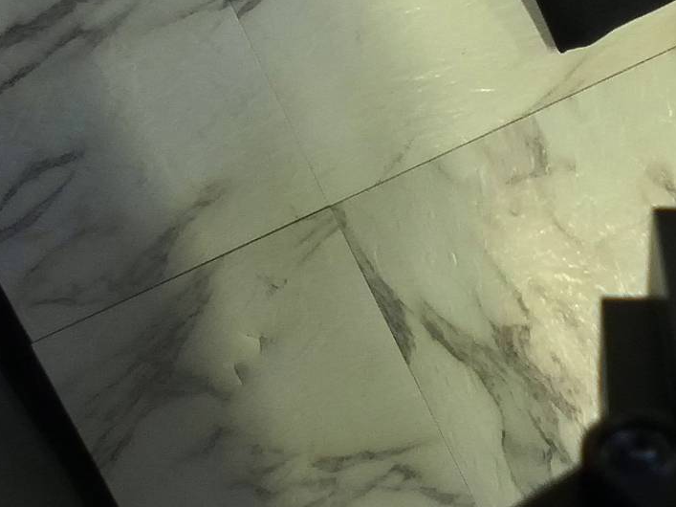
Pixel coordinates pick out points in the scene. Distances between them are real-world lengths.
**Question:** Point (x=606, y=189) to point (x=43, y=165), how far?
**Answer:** 24.9 cm

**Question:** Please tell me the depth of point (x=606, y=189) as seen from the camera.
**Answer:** 43.7 cm

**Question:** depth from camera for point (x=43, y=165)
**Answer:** 50.3 cm

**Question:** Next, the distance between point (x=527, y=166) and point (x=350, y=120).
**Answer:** 7.9 cm

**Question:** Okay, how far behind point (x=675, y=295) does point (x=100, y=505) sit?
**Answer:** 40.5 cm

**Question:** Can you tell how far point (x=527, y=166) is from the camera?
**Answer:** 44.5 cm

